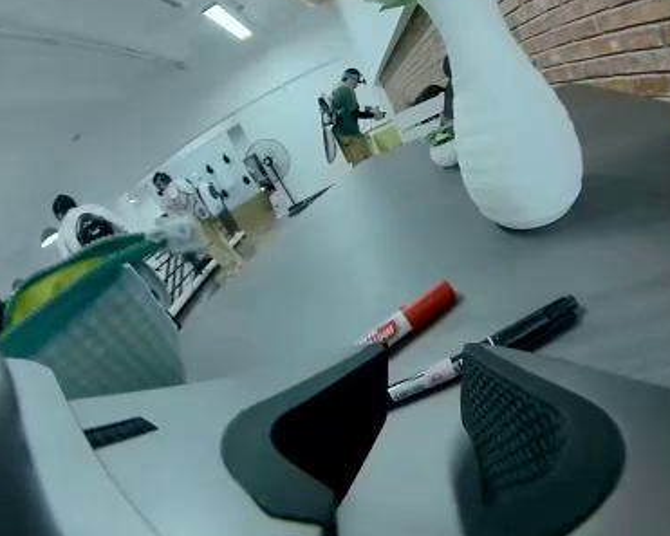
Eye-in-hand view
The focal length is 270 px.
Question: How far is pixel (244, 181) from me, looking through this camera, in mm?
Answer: 4980 millimetres

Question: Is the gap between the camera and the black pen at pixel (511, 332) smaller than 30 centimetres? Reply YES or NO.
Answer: YES

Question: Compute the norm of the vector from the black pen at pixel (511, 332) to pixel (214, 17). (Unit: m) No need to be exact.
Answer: 4.06 metres

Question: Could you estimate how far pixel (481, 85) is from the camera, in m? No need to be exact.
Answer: 0.14 metres

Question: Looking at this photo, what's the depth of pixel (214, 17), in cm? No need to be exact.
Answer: 244 centimetres

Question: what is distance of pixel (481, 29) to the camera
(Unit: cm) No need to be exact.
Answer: 12 centimetres

